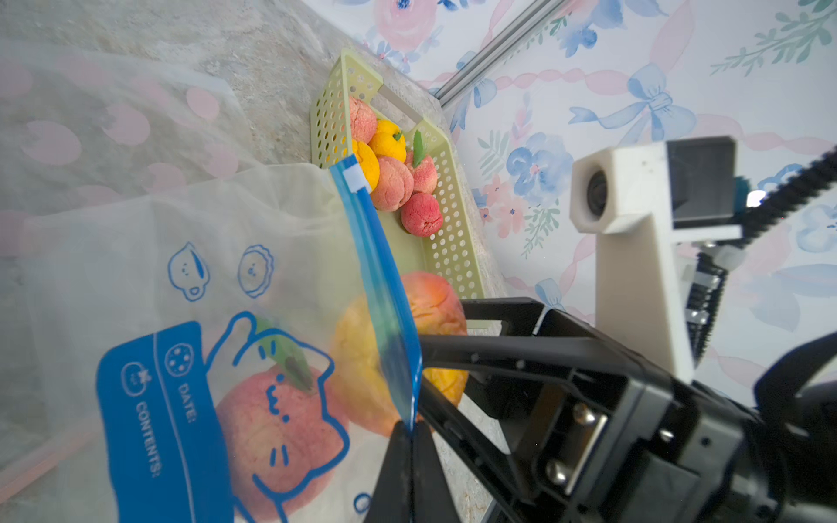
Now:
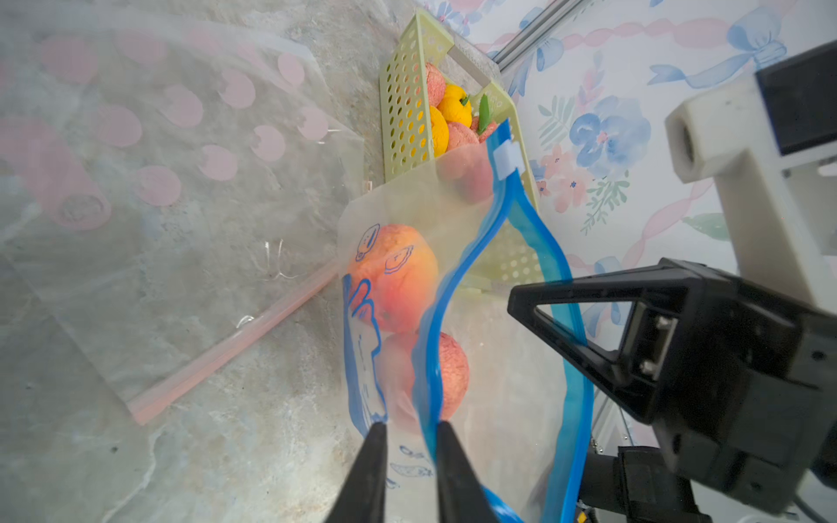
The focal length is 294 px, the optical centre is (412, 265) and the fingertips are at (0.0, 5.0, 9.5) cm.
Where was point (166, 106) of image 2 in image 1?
[30, 143]
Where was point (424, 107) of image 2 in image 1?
[347, 144]
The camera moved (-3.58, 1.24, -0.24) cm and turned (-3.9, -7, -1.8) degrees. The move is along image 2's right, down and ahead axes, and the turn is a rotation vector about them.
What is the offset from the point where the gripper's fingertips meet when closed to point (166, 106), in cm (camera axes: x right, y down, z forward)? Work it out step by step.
Match in image 1: (30, 143)
Lens distortion: small
With the camera's turn undone = (30, 143) rotated by (3.9, 7, 1.8) degrees = (108, 127)
Disparity in x = 108 - 166 = -58 px
Pixels from centre = 108 - 412 = -304 px
Depth = (focal length × move right - pixels from centre × move ahead) / disparity = (294 × (-3.58) - (-304) × (-0.24)) / (-58) = (-1052.52 - 72.96) / (-58) = -1125.48 / (-58) = 19.4 cm
Right of the camera ≈ -16.3 cm
Down from the camera ≈ -9.9 cm
From the fingertips = (right, down, depth) - fingertips = (-16.3, -9.9, 19.4) - (0.0, 5.0, 9.5) = (-16.3, -14.9, 9.9) cm
Between the fingers? no
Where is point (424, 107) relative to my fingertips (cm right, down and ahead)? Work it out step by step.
Match in image 1: (347, 144)
Lens distortion: small
With the camera's turn undone = (347, 144) rotated by (3.9, 7, 1.8) degrees = (387, 121)
Disparity in x = 387 - 424 = -37 px
Pixels from centre = 387 - 412 = -25 px
Depth = (focal length × move right - pixels from centre × move ahead) / disparity = (294 × (-3.58) - (-25) × (-0.24)) / (-37) = (-1052.52 - 6) / (-37) = -1058.52 / (-37) = 28.6 cm
Right of the camera ≈ 1.1 cm
Down from the camera ≈ -14.4 cm
From the fingertips = (right, down, depth) - fingertips = (1.1, -14.4, 28.6) - (0.0, 5.0, 9.5) = (1.1, -19.4, 19.1) cm
Between the fingers? no
